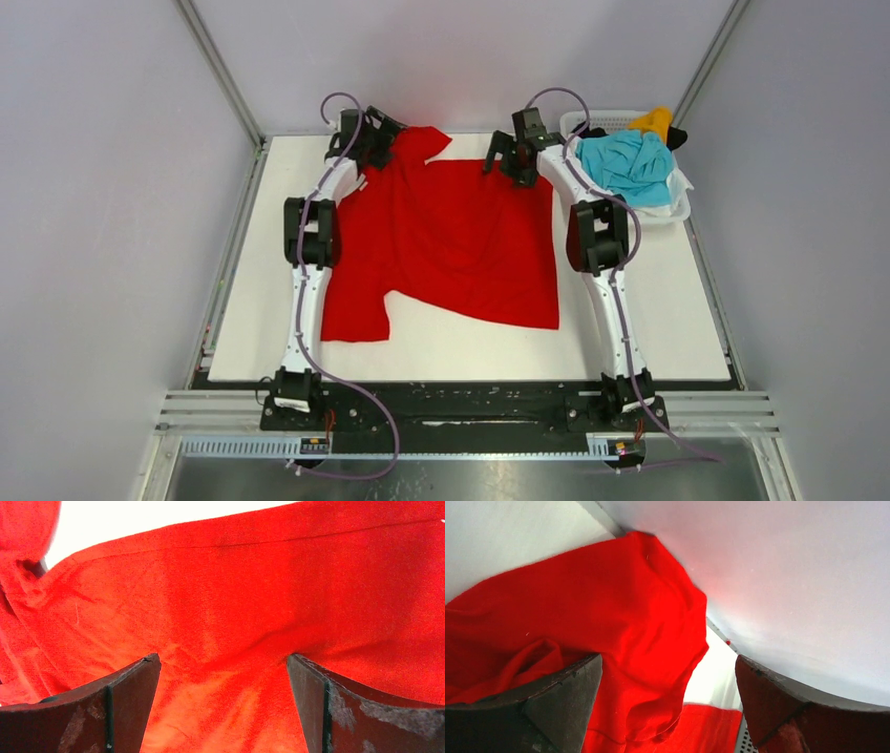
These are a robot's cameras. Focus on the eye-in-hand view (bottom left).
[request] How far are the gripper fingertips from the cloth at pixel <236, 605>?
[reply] 43 mm.
